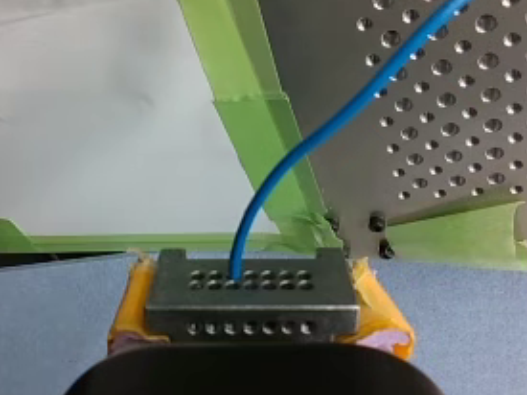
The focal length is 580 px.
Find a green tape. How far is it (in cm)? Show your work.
Pixel: (466, 238)
Edges: (388, 236), (514, 236)
Size in the image = 514 - 388 = 126 px
True size: about 7.5 cm
Depth = focal length * true size / size in the image = 580 * 7.5 / 126 = 34.5 cm
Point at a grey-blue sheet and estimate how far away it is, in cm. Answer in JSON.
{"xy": [16, 340], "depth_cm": 58.8}
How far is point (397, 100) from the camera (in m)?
0.295
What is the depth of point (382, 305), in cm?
11.5
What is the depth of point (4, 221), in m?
0.509
